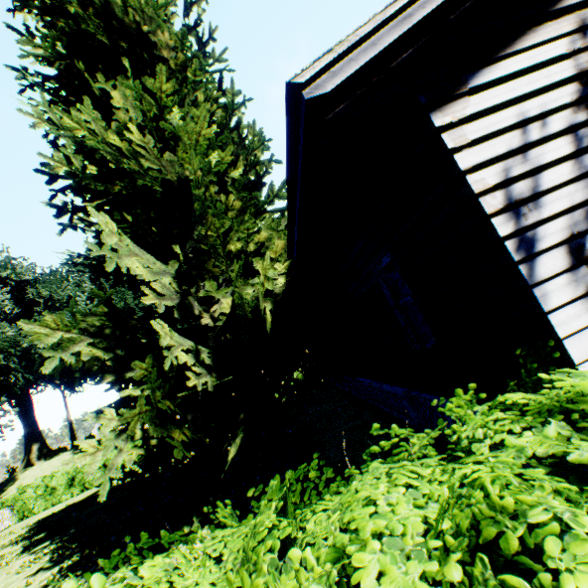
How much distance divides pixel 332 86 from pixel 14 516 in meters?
34.9

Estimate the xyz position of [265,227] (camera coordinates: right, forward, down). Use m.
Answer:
(-0.68, 7.72, -1.60)

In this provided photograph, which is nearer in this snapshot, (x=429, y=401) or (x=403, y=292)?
(x=429, y=401)

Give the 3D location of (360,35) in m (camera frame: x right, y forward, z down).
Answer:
(0.49, 2.38, -1.94)

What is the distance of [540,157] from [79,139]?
10572mm

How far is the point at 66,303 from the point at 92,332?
55942 mm

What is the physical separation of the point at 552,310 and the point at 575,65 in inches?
99.9

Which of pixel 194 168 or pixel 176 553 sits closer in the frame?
pixel 176 553

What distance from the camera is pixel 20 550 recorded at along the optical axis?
13909mm

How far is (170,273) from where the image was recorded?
23.2 ft

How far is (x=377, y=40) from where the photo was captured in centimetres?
248

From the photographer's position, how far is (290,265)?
20.9 feet

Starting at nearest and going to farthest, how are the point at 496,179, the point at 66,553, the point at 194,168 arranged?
the point at 496,179, the point at 194,168, the point at 66,553

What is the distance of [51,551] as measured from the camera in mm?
11123

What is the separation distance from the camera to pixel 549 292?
2628 millimetres

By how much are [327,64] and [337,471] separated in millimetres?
7511

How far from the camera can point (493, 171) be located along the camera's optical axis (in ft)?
9.36

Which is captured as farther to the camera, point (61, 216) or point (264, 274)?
point (61, 216)

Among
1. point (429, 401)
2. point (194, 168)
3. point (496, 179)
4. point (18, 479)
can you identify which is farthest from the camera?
point (18, 479)

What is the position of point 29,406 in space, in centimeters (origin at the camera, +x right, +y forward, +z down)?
(-3788, 4613, 1613)

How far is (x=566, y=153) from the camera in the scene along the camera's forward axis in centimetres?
290

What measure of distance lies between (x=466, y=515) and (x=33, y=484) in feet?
139

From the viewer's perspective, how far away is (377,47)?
2.47 m
